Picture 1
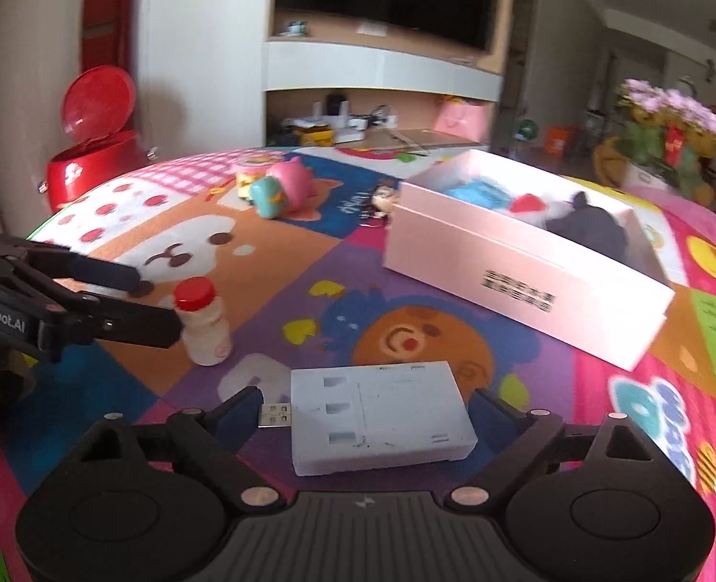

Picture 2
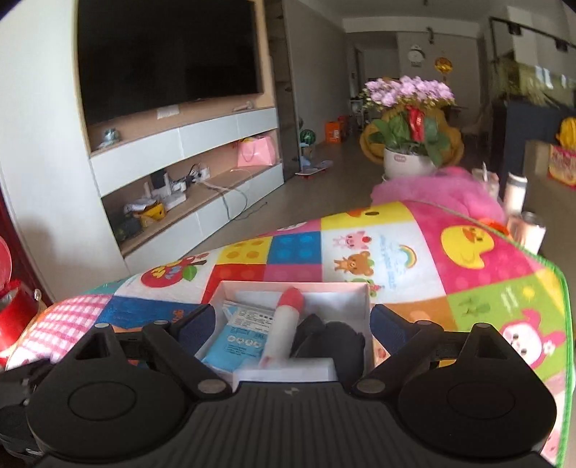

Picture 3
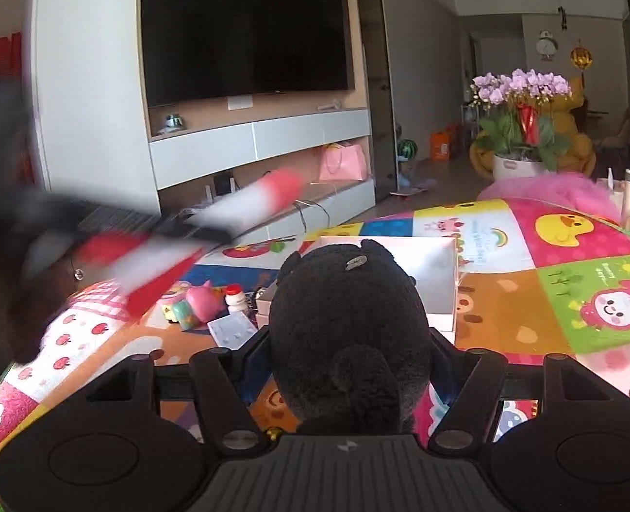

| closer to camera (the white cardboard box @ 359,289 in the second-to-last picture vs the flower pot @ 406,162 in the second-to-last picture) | white cardboard box |
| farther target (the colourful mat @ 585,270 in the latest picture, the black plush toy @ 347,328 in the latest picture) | colourful mat |
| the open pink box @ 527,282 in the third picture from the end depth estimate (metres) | 0.206 |
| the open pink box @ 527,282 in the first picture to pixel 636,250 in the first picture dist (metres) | 0.142 |
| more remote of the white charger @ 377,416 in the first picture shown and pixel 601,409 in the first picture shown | pixel 601,409 in the first picture shown |
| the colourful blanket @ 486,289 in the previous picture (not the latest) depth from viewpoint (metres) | 0.338 |
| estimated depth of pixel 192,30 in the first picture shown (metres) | 0.806 |
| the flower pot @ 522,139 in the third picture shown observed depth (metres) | 1.090 |
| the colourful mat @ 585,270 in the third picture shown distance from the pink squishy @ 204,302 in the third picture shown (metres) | 0.539 |
